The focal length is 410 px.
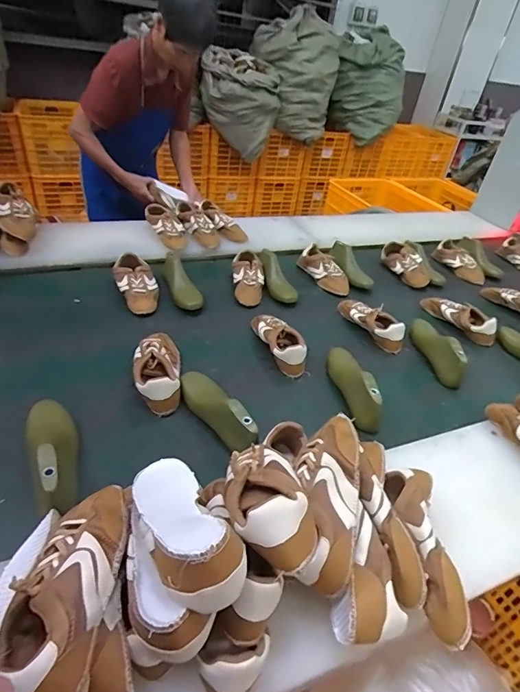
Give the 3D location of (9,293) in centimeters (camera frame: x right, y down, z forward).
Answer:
(-61.6, -12.9, 101.3)

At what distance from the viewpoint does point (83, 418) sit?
74.5cm

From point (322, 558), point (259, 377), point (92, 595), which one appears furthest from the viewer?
point (259, 377)

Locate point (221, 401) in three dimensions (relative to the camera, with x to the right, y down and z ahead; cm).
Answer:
(-6.8, 10.0, 73.4)

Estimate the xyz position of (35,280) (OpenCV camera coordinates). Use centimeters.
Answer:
(-59.4, -17.3, 108.8)

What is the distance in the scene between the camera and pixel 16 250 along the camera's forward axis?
1.08 meters

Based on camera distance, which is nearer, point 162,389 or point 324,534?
point 324,534

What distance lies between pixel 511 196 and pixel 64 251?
1791mm

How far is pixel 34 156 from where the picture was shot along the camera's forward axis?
2.42m

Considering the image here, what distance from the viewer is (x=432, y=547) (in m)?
0.51

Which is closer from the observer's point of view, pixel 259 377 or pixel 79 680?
pixel 79 680

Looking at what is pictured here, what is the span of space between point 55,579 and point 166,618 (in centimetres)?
12.5

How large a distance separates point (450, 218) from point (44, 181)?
2.19m

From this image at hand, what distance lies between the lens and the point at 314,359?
981 millimetres

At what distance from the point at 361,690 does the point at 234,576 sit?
1.195 ft

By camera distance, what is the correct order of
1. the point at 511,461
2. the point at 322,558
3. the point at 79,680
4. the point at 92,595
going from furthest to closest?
the point at 511,461 > the point at 322,558 > the point at 92,595 > the point at 79,680

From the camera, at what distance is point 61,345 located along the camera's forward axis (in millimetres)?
884

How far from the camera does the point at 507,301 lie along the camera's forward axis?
4.252ft

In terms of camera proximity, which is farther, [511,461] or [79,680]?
[511,461]

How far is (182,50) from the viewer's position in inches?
56.23

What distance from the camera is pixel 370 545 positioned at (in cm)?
50.6

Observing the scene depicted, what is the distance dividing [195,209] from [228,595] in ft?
3.92

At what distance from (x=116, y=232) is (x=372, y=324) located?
787 mm
